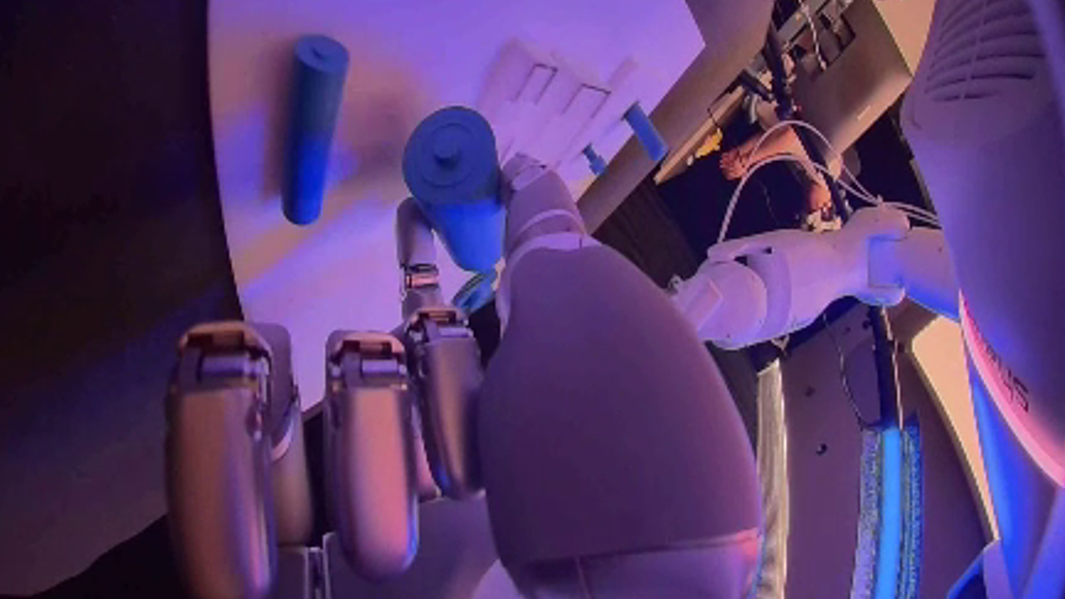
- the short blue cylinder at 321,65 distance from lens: 0.065 m
